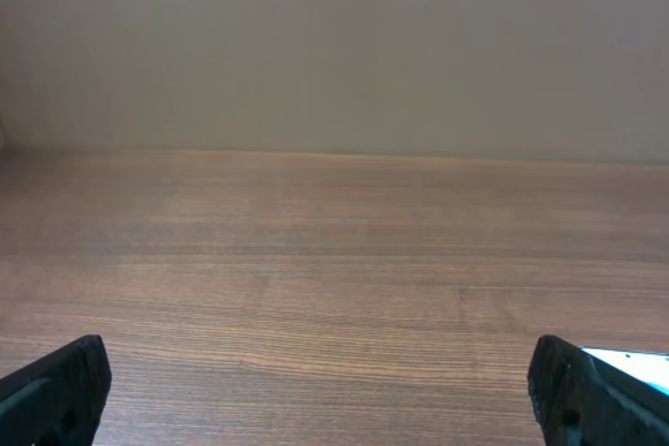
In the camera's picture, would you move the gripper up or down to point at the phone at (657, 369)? Aiming the end effector at the phone at (657, 369) requires, in the camera image, a move down.
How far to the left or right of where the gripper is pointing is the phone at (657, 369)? Taken left-right from the claw, the phone at (657, 369) is located 22.7 centimetres right.
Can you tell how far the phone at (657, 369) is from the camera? The scene depth at the phone at (657, 369) is 29.4 centimetres.
